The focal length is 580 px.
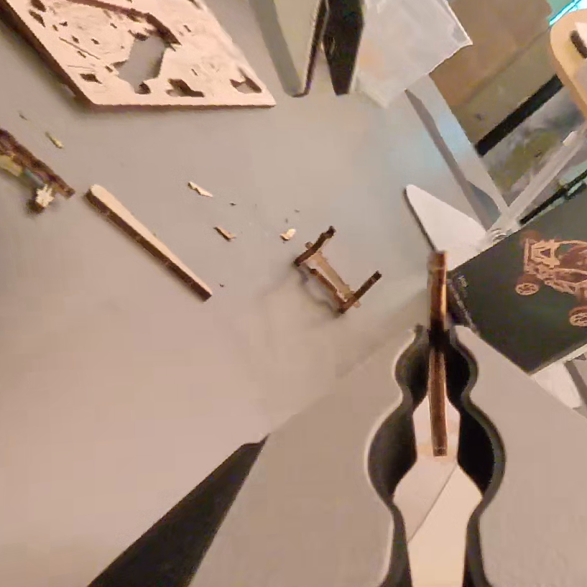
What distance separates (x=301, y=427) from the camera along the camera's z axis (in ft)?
0.32

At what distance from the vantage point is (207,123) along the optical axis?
336mm

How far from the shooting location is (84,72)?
27.5 centimetres

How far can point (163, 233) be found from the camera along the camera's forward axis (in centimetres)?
25.3

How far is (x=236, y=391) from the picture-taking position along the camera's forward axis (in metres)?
0.22

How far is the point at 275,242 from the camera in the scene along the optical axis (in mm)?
308

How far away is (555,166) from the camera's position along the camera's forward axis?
0.48 metres

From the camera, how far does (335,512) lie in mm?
79
